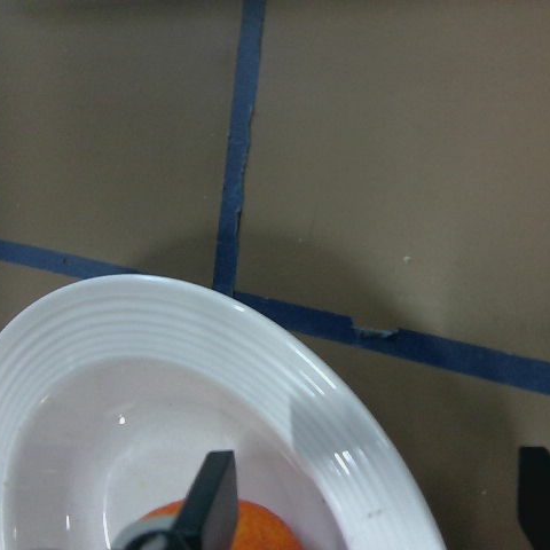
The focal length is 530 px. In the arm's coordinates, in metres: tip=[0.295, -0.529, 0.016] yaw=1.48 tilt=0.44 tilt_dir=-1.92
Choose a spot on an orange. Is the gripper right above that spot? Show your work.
Orange: pixel (261, 529)
Where the gripper would land: (373, 466)
Gap right in the picture ~ -0.044 m
Gap up in the picture ~ -0.029 m
Picture right, in the arm's axes = (cos(yaw), sin(yaw)) = (cos(1.48), sin(1.48)) = (0.091, 0.996)
Picture up, in the arm's axes = (-sin(yaw), cos(yaw)) = (-0.996, 0.091)
Move = gap right * picture right + gap up * picture up = -0.044 * (0.091, 0.996) + (-0.029) * (-0.996, 0.091) = (0.025, -0.046) m
Target = tip + move = (0.295, -0.529) + (0.025, -0.046) = (0.320, -0.575) m
Distance to move = sqrt(0.025**2 + (-0.046)**2) = 0.052 m
Lined up (within 0.02 m)? 0.052 >= 0.02, so no
